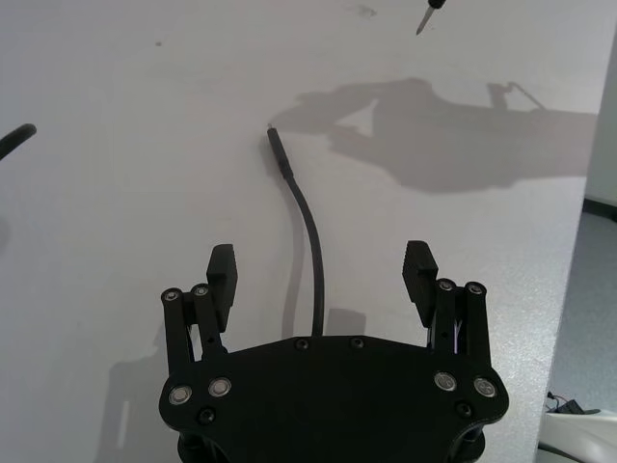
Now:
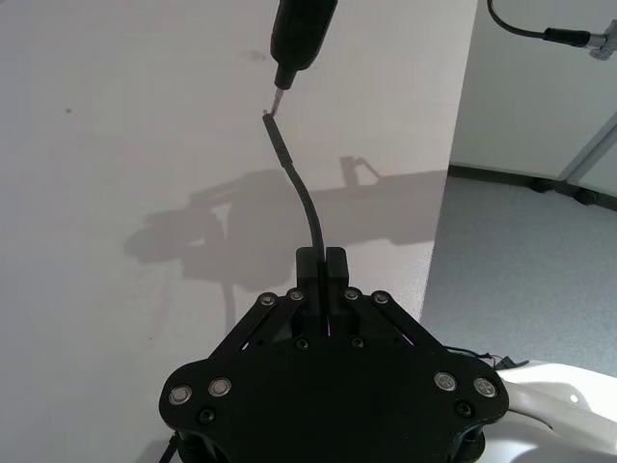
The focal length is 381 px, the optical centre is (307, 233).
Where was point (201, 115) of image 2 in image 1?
[302, 65]
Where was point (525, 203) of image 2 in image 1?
[608, 233]
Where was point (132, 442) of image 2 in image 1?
hidden
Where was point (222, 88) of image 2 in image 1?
[326, 41]
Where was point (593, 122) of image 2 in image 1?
out of view
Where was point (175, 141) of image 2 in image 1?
[273, 88]
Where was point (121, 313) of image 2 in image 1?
[199, 261]
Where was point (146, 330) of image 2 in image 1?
hidden
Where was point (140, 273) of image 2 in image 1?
[223, 220]
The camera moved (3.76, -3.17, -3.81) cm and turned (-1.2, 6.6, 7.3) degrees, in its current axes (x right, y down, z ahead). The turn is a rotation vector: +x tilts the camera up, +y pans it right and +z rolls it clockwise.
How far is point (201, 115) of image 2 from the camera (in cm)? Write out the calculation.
In image 1: (302, 65)
Lens distortion: small
Without the rotation = (302, 65) rotated by (1.2, -6.6, -7.3) degrees = (235, 58)
Shift in y = 58 - 115 = -57 px
Pixels from centre = 58 - 233 = -175 px
Depth = (focal length · move down - pixels from centre · move ahead) / shift = (381 · (-3.17) - (-175) · (-3.81)) / (-57) = (-1207.77 - 666.75) / (-57) = -1874.52 / (-57) = 32.9 cm
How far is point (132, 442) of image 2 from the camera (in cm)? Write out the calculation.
In image 1: hidden, so can't triangulate
Depth by eye ≈ 21.3 cm
